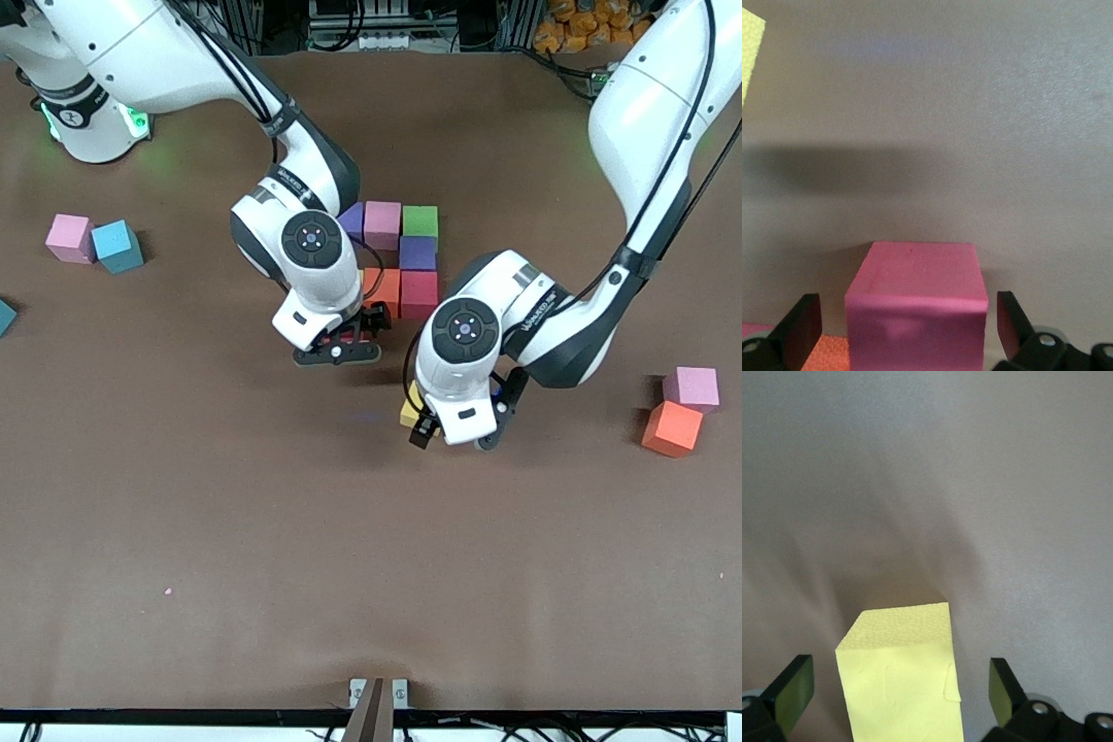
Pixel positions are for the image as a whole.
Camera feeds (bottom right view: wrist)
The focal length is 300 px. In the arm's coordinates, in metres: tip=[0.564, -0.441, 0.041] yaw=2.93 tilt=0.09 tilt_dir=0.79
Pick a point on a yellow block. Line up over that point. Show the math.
Yellow block: pixel (901, 671)
Going straight down, the gripper lands at: (902, 673)
Gap right in the image ≈ 0.001 m
Gap up in the image ≈ 0.007 m
Image right, in the arm's axes = (cos(yaw), sin(yaw)) = (cos(2.93), sin(2.93)) = (-0.978, 0.210)
Image up, in the arm's axes = (-sin(yaw), cos(yaw)) = (-0.210, -0.978)
Move = gap right × image right + gap up × image up = 0.001 × (-0.978, 0.210) + 0.007 × (-0.210, -0.978) = (-0.002, -0.007) m
Target = tip + move = (0.564, -0.441) + (-0.002, -0.007) = (0.562, -0.448) m
Length of the move = √((-0.002)² + (-0.007)²) = 0.007 m
Lined up before the move (within 0.02 m)? 0.007 < 0.02, so yes
